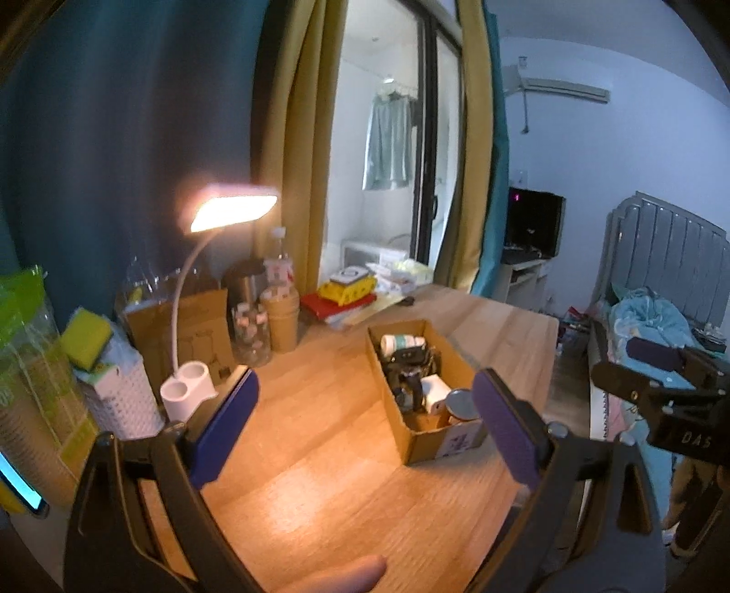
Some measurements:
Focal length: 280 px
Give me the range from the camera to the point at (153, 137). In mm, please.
Approx. 314mm

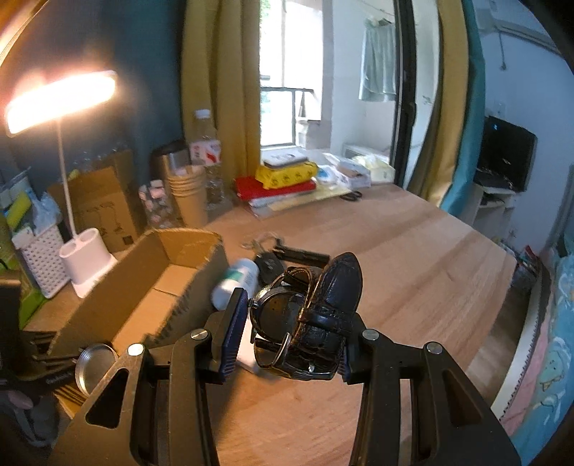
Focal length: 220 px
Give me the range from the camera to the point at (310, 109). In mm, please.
Approx. 2121mm

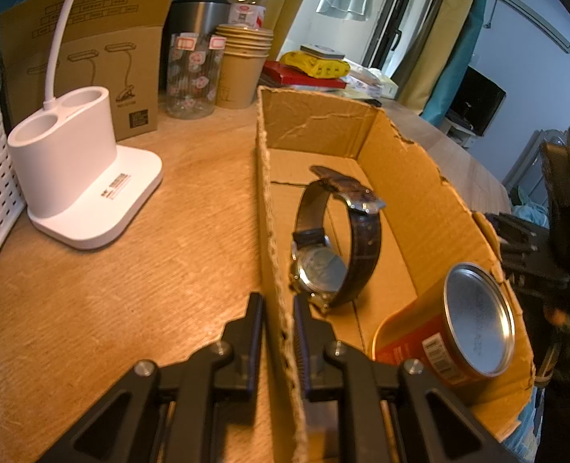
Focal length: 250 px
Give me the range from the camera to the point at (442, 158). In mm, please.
Approx. 406mm

